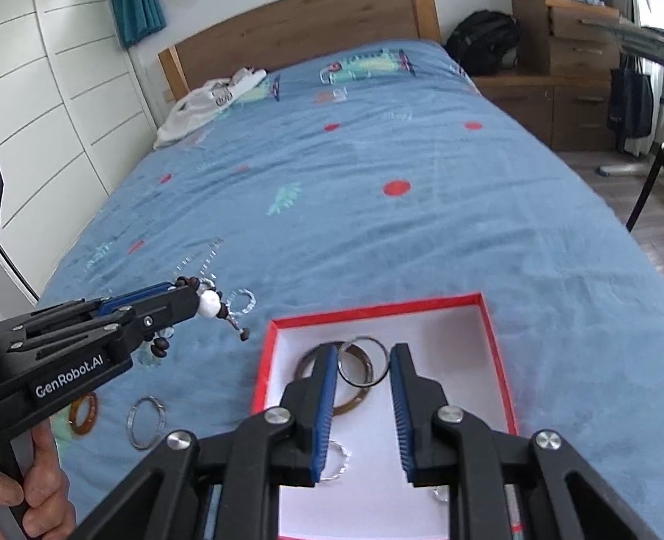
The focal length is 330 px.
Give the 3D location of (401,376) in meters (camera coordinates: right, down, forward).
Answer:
(0.021, 0.033, 0.094)

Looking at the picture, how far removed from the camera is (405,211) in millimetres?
449

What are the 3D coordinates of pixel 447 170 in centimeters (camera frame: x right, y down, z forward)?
(19.2, -17.0, 50.9)

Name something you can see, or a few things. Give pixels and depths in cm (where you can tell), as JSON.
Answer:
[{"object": "brown bangle", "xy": [353, 402]}, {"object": "thin silver ring", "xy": [363, 362]}, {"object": "thin silver hoop", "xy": [145, 423]}, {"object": "box", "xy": [491, 352], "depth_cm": 24.2}]

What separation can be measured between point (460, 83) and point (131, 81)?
193.3 cm

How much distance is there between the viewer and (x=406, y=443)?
0.070m

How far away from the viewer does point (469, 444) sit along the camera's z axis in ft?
0.200

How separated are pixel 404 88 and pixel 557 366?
1.008 m

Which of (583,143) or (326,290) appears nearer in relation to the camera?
(326,290)

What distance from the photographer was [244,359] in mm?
335

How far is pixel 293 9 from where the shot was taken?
4.234 ft

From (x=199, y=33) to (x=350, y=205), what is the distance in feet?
5.632

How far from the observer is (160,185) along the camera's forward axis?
88.5cm

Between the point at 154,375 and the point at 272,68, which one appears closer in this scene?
the point at 154,375

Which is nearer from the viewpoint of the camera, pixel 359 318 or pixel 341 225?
pixel 359 318

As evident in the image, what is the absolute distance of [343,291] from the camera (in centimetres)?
37.2

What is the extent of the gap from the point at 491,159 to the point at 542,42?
1242 millimetres

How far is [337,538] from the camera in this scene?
19.2 centimetres
